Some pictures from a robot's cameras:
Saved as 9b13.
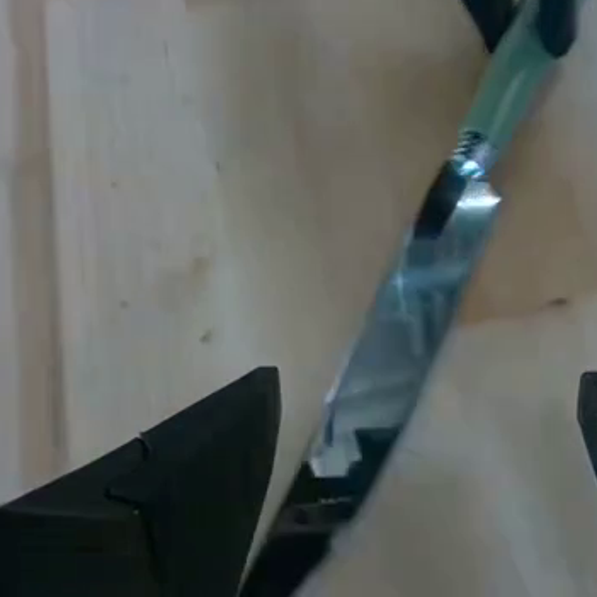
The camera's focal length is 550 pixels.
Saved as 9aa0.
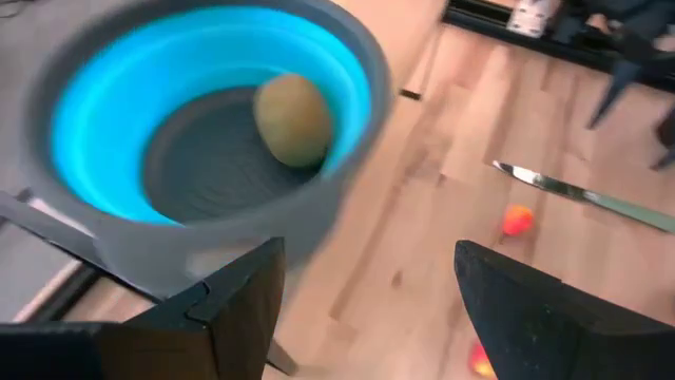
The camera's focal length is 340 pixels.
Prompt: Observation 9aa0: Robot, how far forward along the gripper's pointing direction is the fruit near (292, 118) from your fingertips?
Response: Around 126 mm

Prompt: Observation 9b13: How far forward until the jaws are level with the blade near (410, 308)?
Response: Around 29 mm

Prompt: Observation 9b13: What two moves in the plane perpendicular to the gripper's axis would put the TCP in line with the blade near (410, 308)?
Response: 3 mm to the left and 7 mm up

